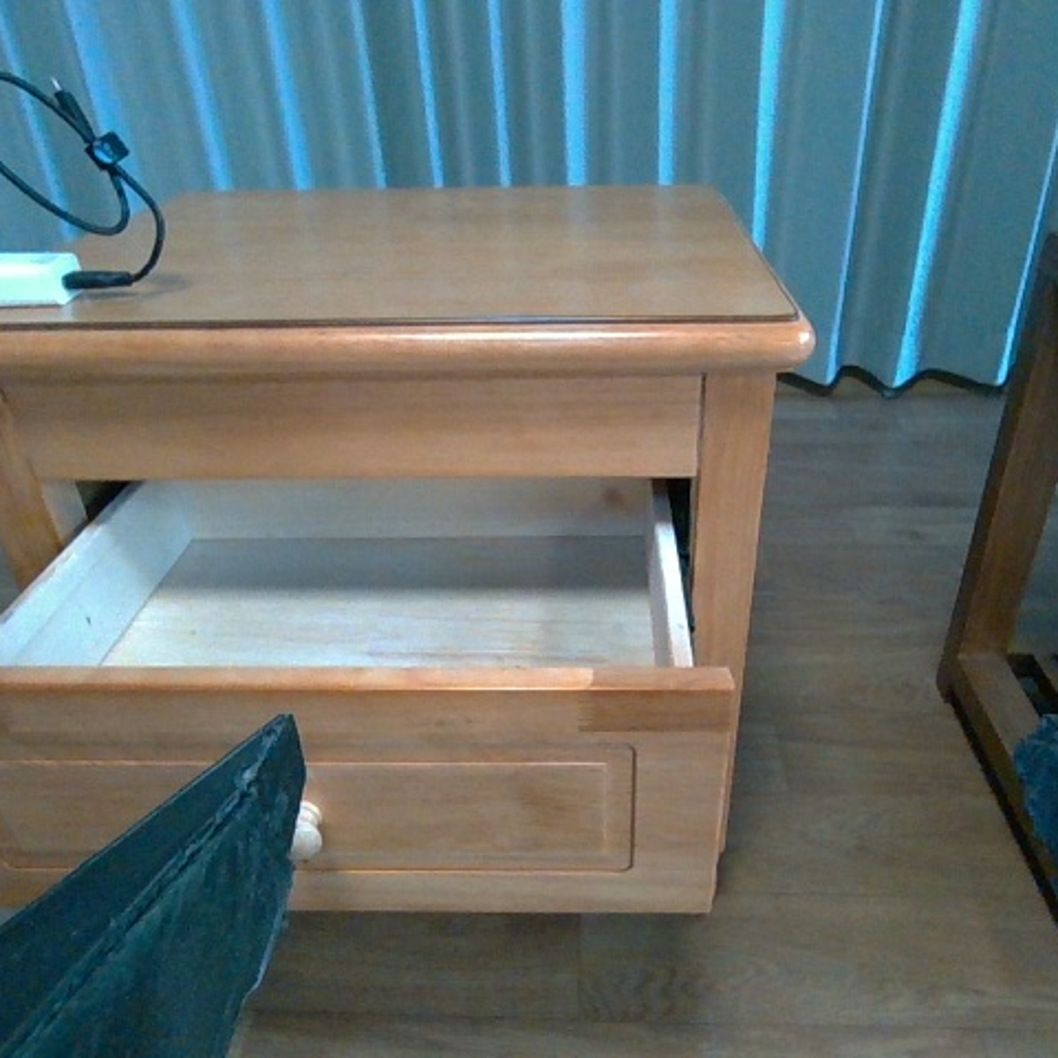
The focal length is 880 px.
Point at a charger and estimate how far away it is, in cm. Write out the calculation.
Pixel: (16, 278)
Endpoints: (19, 252), (19, 307)
Size in the image = 307 - 252 = 55 px
Real size ≈ 3.1 cm
Depth = focal length · real size / size in the image = 880 · 3.1 / 55 = 49.6 cm
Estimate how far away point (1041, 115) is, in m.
1.309
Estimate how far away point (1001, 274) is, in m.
1.441
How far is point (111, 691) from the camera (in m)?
0.348
